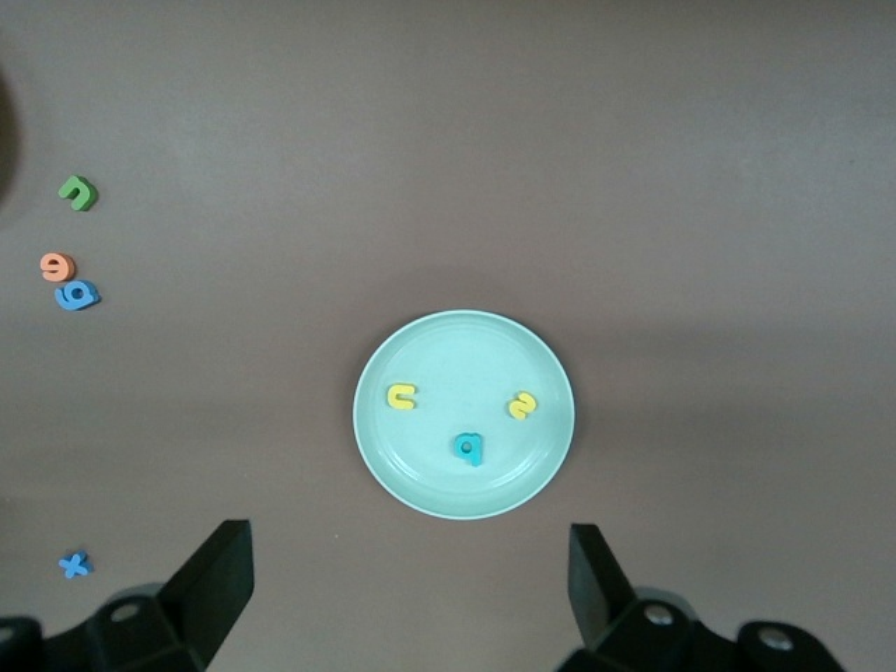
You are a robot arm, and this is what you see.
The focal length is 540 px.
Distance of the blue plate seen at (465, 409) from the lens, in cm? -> 50.7 centimeters
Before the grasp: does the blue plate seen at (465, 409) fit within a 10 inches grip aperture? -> yes
